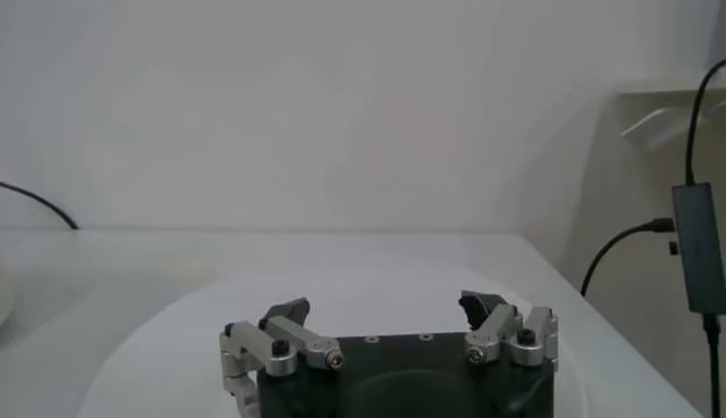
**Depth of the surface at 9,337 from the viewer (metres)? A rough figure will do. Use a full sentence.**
In this image, the depth of the surface at 9,337 is roughly 0.33 m.

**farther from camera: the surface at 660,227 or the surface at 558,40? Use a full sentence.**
Between the surface at 660,227 and the surface at 558,40, the greater distance from the camera belongs to the surface at 558,40.

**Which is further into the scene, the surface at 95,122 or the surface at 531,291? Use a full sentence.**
Between the surface at 531,291 and the surface at 95,122, the one that lies farther from the camera is the surface at 95,122.

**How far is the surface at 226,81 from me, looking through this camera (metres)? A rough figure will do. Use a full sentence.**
From the viewpoint of this photo, the surface at 226,81 is 0.53 m away.

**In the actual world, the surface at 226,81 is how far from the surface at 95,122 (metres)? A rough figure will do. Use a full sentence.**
The real-world distance between the surface at 226,81 and the surface at 95,122 is approximately 0.22 m.

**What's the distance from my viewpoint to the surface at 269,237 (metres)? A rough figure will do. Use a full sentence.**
The camera sees the surface at 269,237 at a depth of 0.57 m.

